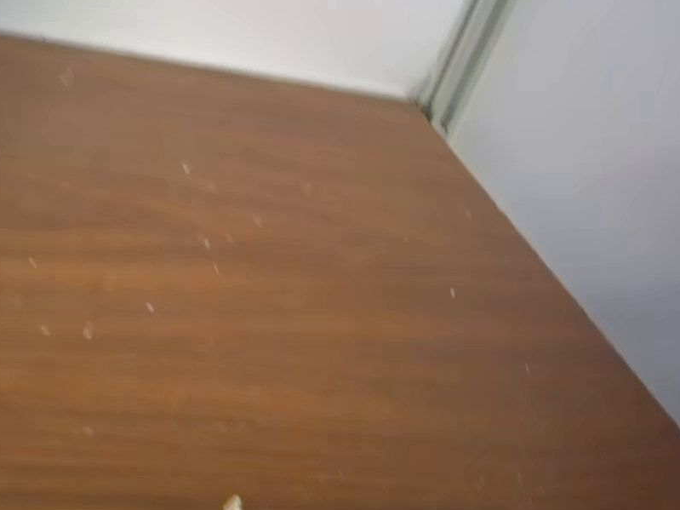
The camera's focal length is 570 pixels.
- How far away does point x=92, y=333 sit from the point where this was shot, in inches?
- about 8.7 inches
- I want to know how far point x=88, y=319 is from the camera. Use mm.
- about 225 millimetres
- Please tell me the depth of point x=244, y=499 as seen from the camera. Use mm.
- about 197 millimetres
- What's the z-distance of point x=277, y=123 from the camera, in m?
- about 0.447 metres
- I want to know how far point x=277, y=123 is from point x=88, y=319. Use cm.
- about 25.8 centimetres
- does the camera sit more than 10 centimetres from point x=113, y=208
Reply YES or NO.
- YES
